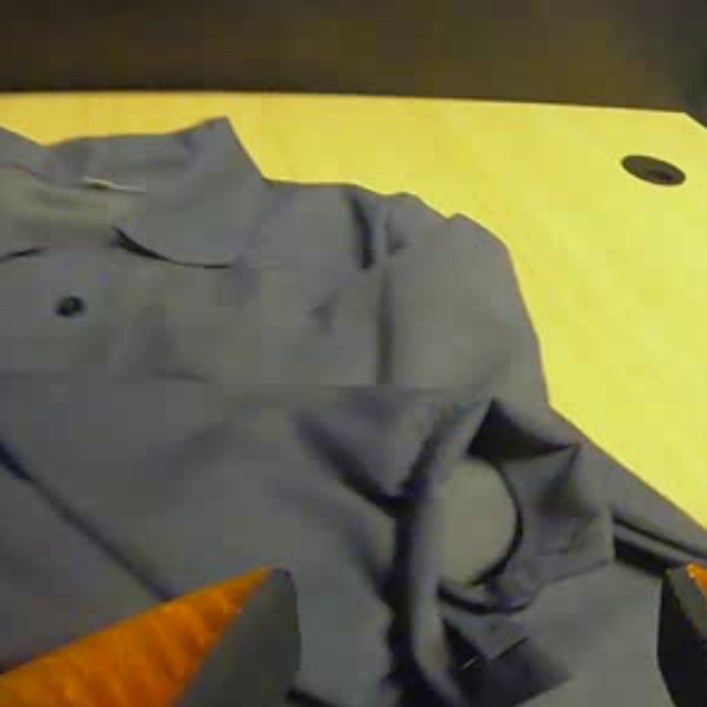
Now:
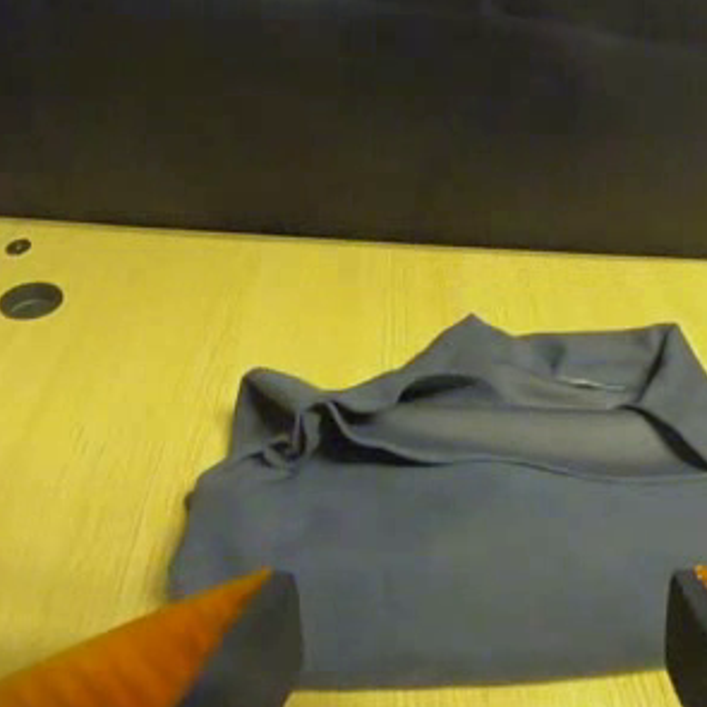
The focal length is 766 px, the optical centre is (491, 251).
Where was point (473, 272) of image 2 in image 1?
[13, 122]
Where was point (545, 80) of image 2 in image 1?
out of view
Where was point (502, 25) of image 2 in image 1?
out of view
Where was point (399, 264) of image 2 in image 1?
out of view
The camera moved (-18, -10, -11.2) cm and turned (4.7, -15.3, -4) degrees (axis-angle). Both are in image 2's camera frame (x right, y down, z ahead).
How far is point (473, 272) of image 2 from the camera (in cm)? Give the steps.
Match in image 1: (13, 122)
Lens distortion: too large to triangulate
Depth ≈ 64.9 cm
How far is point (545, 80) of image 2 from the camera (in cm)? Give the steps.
Match in image 1: out of view, so can't triangulate
Depth ≈ 55.5 cm
